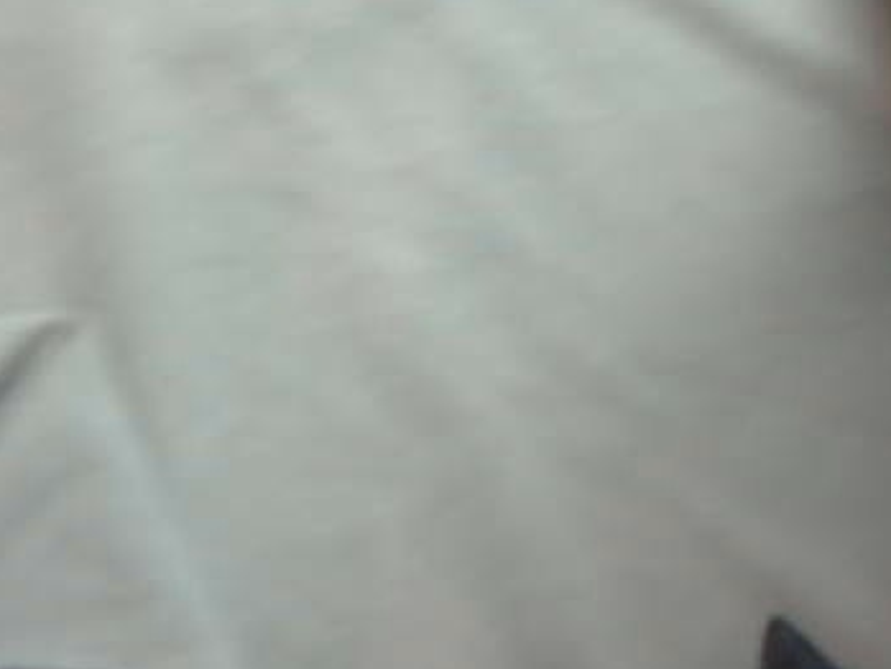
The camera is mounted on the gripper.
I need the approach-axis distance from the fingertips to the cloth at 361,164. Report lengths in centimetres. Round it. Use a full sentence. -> Moving straight along its axis, the tool tip reaches the level of the cloth at 361,164 after 12 cm.
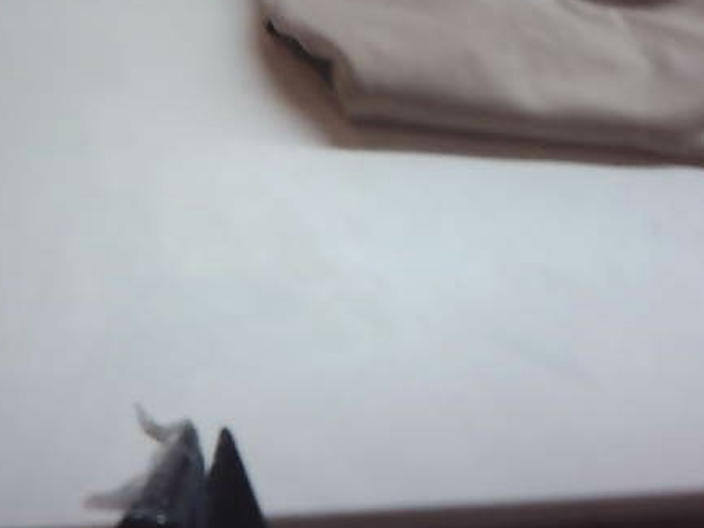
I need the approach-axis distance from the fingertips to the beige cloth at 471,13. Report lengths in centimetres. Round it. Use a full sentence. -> Moving straight along its axis, the tool tip reaches the level of the beige cloth at 471,13 after 32 cm.
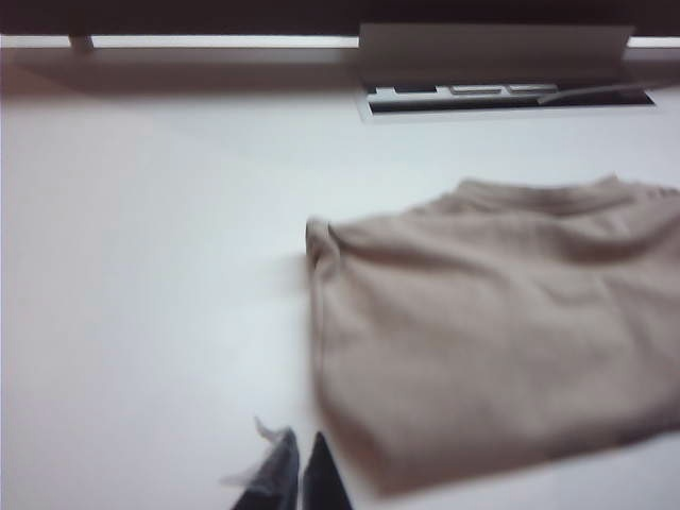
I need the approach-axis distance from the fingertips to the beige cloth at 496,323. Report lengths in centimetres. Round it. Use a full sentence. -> Moving straight along its axis, the tool tip reaches the level of the beige cloth at 496,323 after 21 cm.
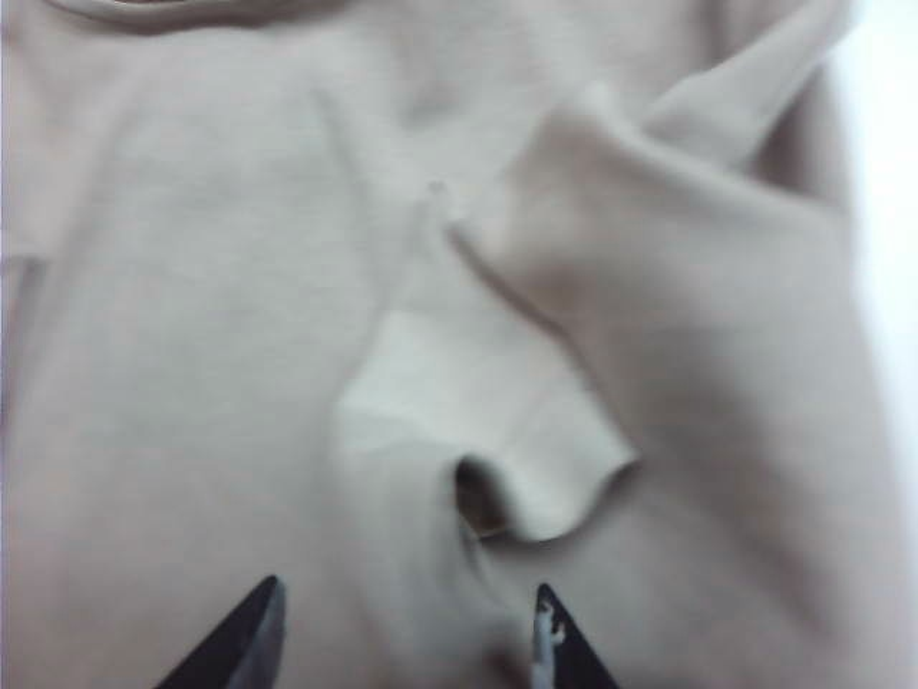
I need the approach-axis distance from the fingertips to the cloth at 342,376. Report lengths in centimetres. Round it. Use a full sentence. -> Moving straight along its axis, the tool tip reaches the level of the cloth at 342,376 after 9 cm.
